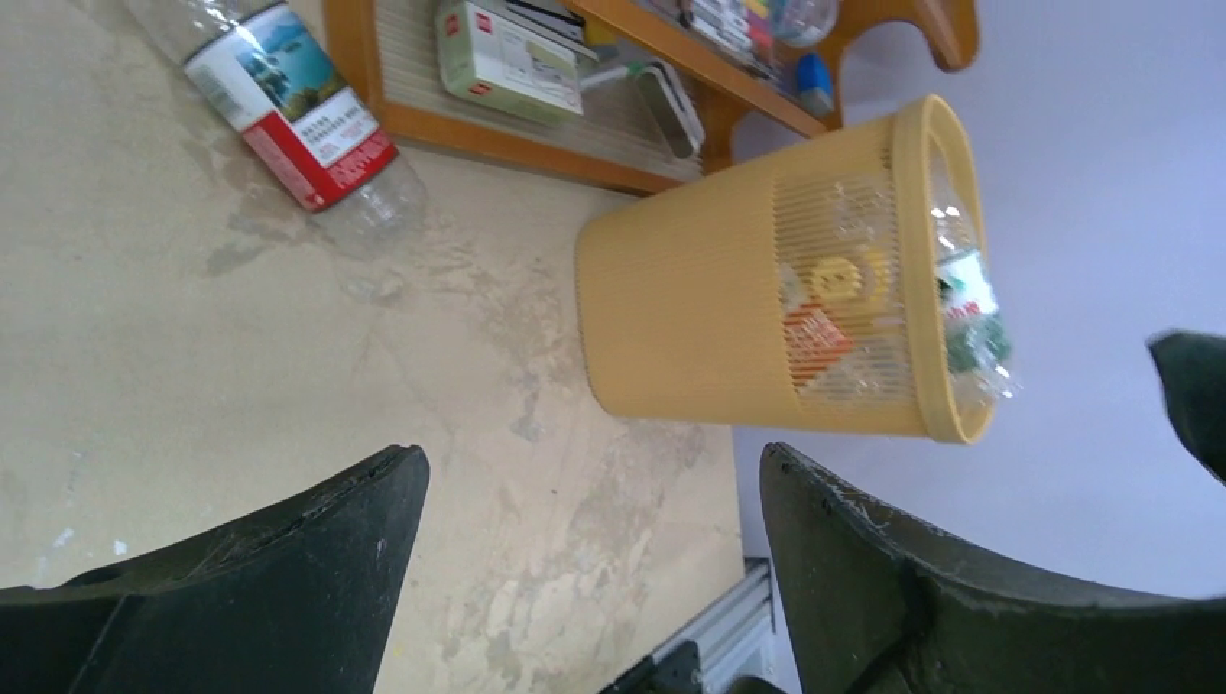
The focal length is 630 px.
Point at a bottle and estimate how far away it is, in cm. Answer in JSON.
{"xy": [245, 49], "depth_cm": 29.7}
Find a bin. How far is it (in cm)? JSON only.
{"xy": [759, 302], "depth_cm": 44.8}
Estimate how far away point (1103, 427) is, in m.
0.618
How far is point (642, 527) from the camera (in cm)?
62.3
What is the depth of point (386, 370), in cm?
40.9
